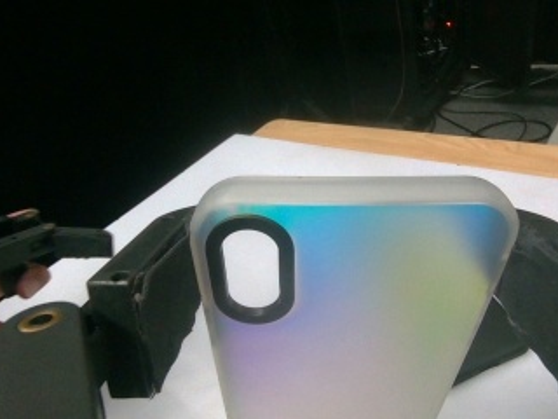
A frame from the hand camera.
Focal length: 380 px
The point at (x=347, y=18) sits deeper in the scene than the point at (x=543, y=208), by one hundred eight centimetres.
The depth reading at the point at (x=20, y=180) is ninety-two centimetres.
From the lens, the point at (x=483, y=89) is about one hundred eighty-three centimetres away.
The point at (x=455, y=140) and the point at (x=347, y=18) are one hundred eleven centimetres apart.
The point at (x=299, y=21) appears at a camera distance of one hundred forty-eight centimetres.
